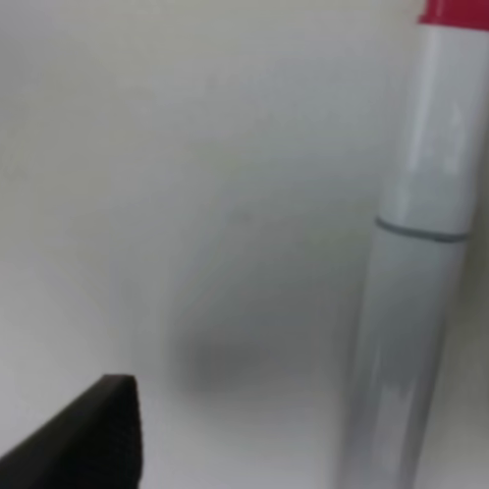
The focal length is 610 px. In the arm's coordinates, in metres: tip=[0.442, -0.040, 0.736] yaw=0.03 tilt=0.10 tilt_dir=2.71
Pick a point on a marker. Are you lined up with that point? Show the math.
Marker: at (417, 307)
Spot straight below the gripper: (331, 366)
Gap right in the image ≈ 0.017 m
Gap up in the image ≈ 0.019 m
Image right, in the arm's axes = (cos(yaw), sin(yaw)) = (cos(0.03), sin(0.03)) = (1.000, 0.030)
Image up, in the arm's axes = (-sin(yaw), cos(yaw)) = (-0.030, 1.000)
Move = gap right × image right + gap up × image up = 0.017 × (1.000, 0.030) + 0.019 × (-0.030, 1.000) = (0.016, 0.020) m
New position = tip + move = (0.442, -0.040) + (0.016, 0.020) = (0.458, -0.020) m
Distance to move = √(0.016² + 0.020²) = 0.026 m
Lined up (within 0.02 m)? 0.026 ≥ 0.02, so no
